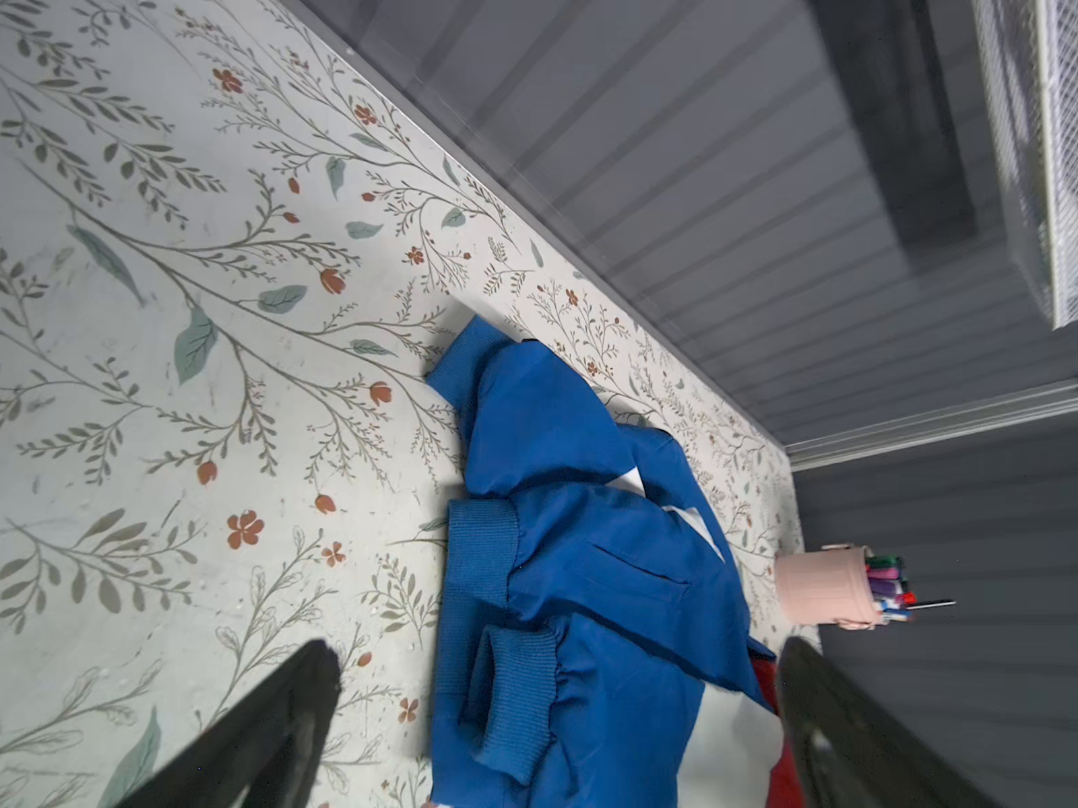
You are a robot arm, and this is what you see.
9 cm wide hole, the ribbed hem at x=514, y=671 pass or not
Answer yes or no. Yes.
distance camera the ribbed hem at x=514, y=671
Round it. 25 cm.
